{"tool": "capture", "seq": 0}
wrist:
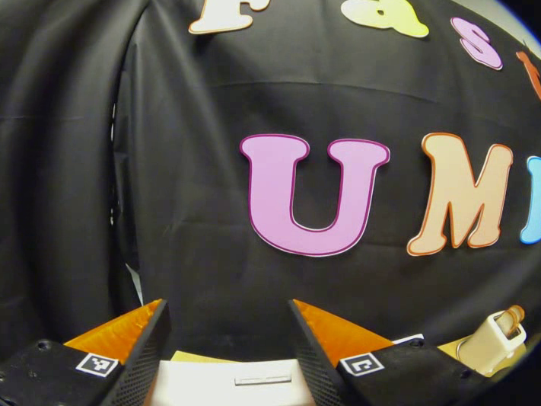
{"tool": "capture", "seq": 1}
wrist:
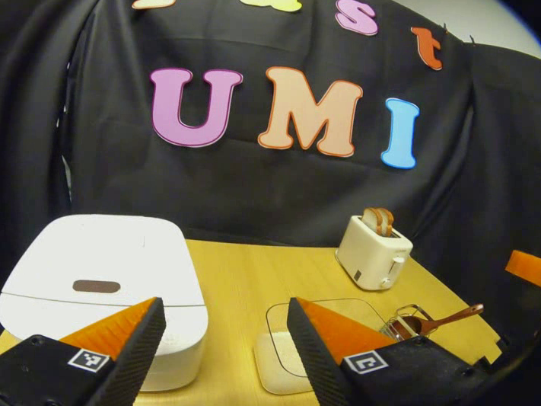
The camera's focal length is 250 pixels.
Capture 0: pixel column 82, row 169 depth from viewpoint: 36.8 cm
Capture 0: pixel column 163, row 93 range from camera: 44.1 cm
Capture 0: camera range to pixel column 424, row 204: 43.5 cm
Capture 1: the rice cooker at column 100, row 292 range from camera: 18.5 cm
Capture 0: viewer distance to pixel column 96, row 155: 39.0 cm
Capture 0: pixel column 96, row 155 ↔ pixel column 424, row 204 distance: 68.4 cm
